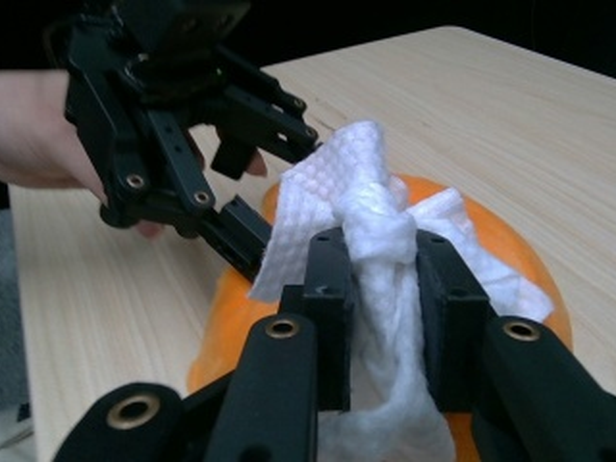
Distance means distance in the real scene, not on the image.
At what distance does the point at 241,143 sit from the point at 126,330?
12.0 centimetres

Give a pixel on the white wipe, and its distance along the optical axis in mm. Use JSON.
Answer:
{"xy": [364, 205], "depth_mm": 96}

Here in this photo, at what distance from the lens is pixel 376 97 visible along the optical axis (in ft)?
1.466

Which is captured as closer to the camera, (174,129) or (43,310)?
(174,129)

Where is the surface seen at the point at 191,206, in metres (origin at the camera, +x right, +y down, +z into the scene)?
(-0.041, -0.009, 0.151)

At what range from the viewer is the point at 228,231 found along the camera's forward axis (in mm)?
158

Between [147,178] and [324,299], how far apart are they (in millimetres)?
102

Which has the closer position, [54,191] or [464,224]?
[464,224]

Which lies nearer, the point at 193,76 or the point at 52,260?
the point at 193,76

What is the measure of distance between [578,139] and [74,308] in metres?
0.415

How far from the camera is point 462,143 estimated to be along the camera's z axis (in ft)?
1.198

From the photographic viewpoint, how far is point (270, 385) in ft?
0.181

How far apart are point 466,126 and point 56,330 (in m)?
0.361

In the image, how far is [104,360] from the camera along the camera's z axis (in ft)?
0.725

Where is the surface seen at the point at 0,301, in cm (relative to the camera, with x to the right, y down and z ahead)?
(-82.5, 19.0, 117.5)

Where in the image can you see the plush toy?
(507, 253)

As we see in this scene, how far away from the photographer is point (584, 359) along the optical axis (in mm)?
202

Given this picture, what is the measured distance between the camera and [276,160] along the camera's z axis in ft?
1.179

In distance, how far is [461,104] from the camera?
1.393 ft
